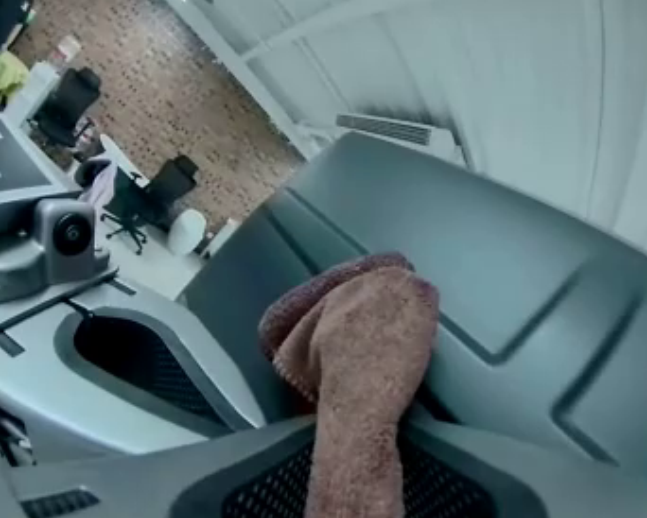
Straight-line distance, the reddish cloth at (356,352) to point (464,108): 2.02 metres.
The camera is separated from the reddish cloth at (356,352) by 0.09 metres.
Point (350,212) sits 0.21 metres from the camera.
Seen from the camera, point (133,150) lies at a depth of 3.49 metres.
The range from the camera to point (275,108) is 3.98 metres.
